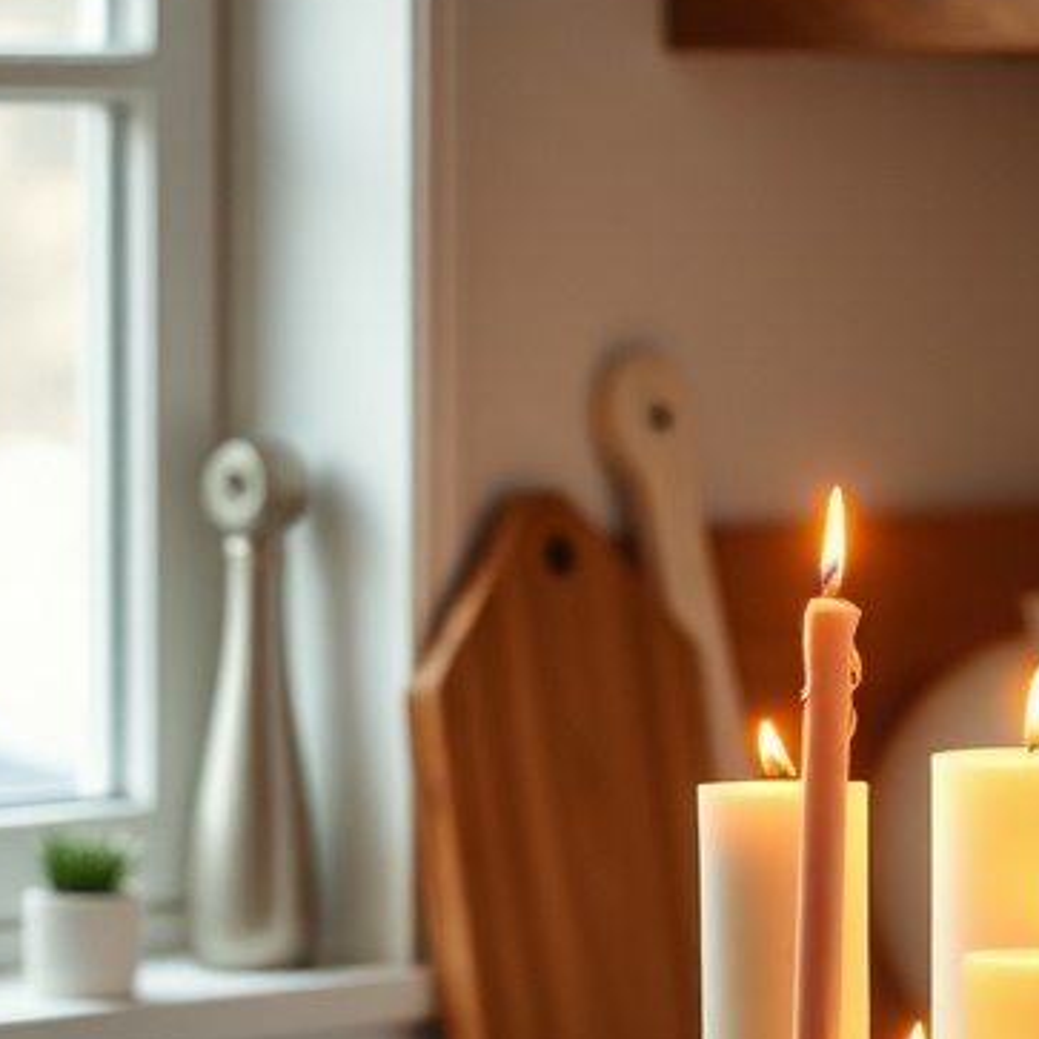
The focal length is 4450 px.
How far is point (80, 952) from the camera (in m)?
2.393
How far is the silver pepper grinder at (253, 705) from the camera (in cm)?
253.1
